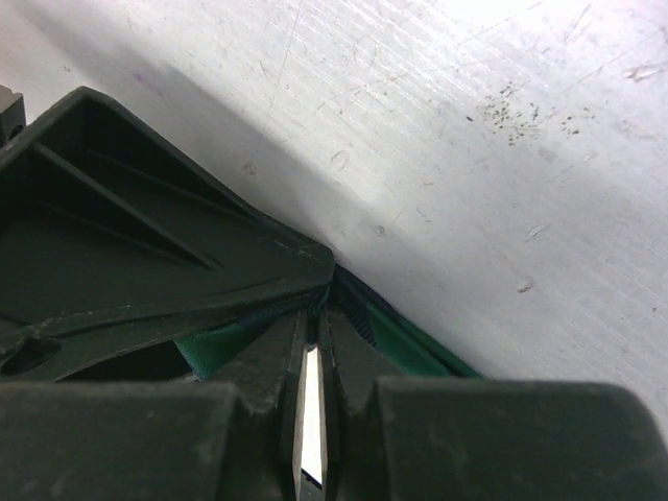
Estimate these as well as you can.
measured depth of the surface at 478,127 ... 0.090 metres
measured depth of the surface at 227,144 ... 0.133 metres
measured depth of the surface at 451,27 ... 0.081 metres
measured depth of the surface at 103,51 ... 0.137 metres
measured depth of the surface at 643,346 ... 0.100 metres
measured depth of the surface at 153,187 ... 0.117 metres
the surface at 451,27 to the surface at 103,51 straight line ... 0.110 metres
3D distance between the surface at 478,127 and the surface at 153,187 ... 0.081 metres
